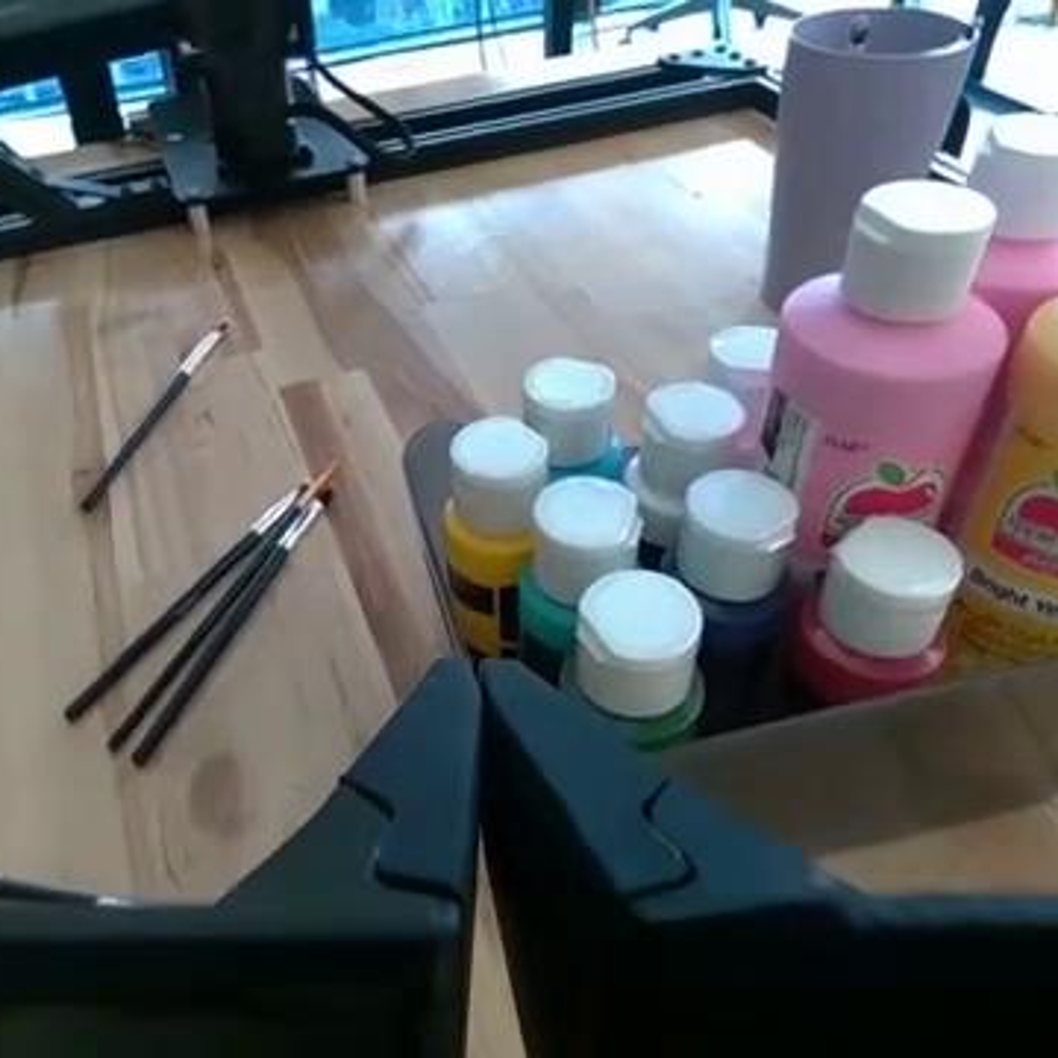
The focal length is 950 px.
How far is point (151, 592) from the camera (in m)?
0.38
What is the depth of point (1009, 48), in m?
3.12
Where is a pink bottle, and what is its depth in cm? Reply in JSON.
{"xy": [891, 339], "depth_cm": 21.7}
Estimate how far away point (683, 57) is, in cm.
74.3
